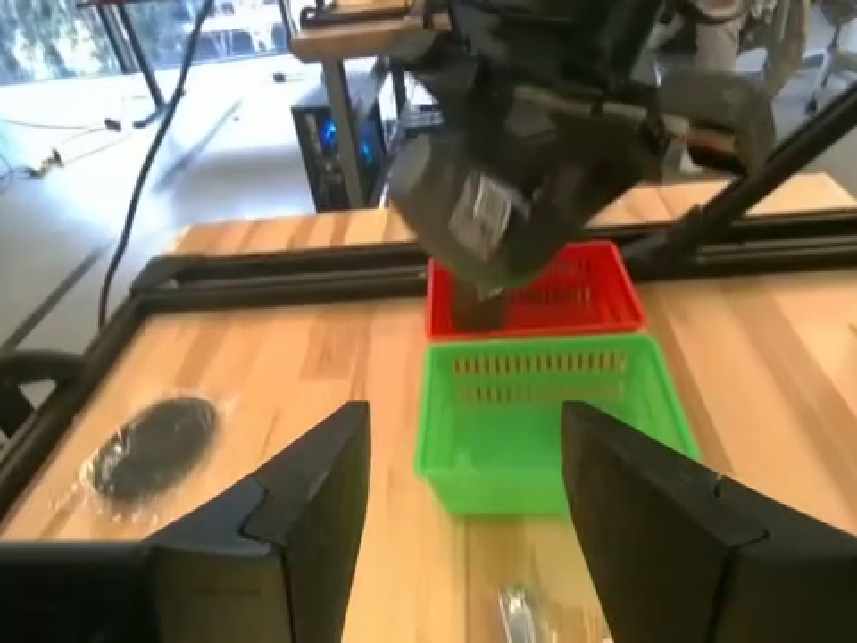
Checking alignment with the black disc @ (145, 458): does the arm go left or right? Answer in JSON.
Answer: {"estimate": "left"}
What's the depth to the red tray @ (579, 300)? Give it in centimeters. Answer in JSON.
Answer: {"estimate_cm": 47.5}
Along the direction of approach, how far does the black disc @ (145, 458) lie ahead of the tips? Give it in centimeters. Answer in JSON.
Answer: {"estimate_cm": 26.9}
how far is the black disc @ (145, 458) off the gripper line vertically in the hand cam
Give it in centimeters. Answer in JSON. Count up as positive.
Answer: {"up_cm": -18.0}
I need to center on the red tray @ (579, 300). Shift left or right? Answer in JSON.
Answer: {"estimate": "right"}
